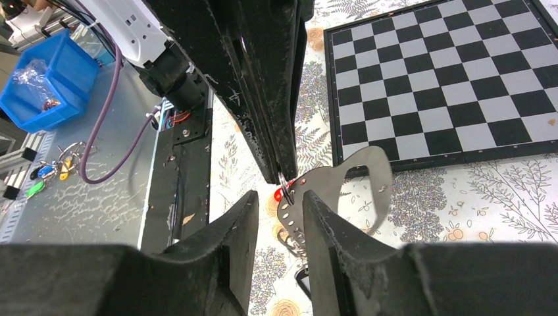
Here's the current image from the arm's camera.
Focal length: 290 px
- which one closer to camera, the surface at column 87, row 135 or the surface at column 456, row 210?
- Of the surface at column 87, row 135 and the surface at column 456, row 210, the camera is closer to the surface at column 456, row 210.
- which one closer to camera, the surface at column 460, row 60 or the surface at column 468, row 187?
- Of the surface at column 460, row 60 and the surface at column 468, row 187, the camera is closer to the surface at column 468, row 187.
- which one closer to camera, the surface at column 439, row 240 or the surface at column 364, row 251?
- Of the surface at column 439, row 240 and the surface at column 364, row 251, the camera is closer to the surface at column 364, row 251.
- I'm wondering how far the surface at column 456, row 210 is from the surface at column 87, row 135. Use centimetres.
- The segment joining the surface at column 87, row 135 and the surface at column 456, row 210 has a length of 75.9 centimeters.
- dist the surface at column 364, row 251 to the surface at column 460, row 60 in centimetres?
- Between the surface at column 364, row 251 and the surface at column 460, row 60, the distance is 44.2 centimeters.
